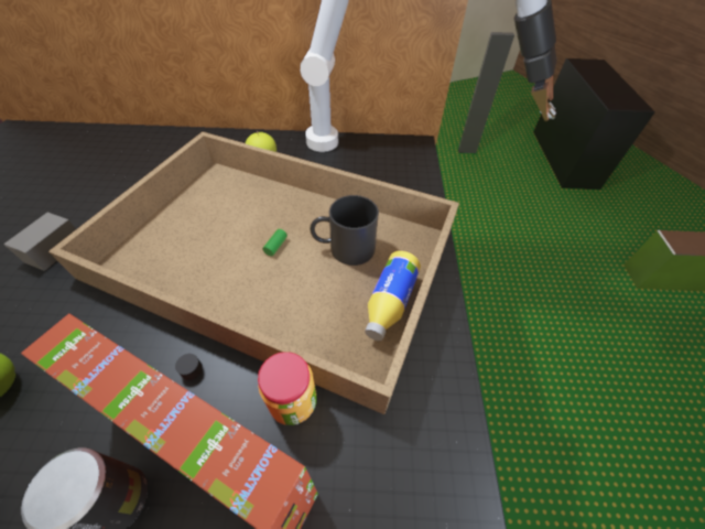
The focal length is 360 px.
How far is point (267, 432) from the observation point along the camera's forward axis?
0.490 m

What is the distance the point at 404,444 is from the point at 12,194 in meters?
0.968

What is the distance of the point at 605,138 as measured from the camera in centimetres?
194.7

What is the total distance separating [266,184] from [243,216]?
111 millimetres

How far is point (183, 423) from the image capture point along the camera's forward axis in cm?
32.0

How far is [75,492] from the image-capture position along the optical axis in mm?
351

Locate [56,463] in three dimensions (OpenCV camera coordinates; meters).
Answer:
(-0.305, 0.205, 0.366)

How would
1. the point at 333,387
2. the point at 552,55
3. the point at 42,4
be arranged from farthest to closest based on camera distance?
the point at 42,4 > the point at 552,55 > the point at 333,387

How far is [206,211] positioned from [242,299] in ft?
0.833

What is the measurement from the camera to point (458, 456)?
47.4 centimetres

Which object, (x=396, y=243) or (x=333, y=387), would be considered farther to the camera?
(x=396, y=243)

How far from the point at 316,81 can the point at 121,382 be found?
2.253 ft

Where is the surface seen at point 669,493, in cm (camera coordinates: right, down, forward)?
(108.0, 77.9, 121.0)

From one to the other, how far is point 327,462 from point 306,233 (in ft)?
1.371

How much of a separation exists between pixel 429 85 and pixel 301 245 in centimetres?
51.5

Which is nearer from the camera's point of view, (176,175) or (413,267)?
(413,267)

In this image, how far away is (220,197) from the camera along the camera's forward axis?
2.585 feet

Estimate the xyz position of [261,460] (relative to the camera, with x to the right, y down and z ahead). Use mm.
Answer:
(-78, 167, 303)

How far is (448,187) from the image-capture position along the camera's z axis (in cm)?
221.2

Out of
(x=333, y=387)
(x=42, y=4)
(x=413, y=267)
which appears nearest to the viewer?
(x=333, y=387)

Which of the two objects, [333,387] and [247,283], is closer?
[333,387]

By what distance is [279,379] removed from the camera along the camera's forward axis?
0.437 meters

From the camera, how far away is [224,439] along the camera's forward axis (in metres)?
0.313
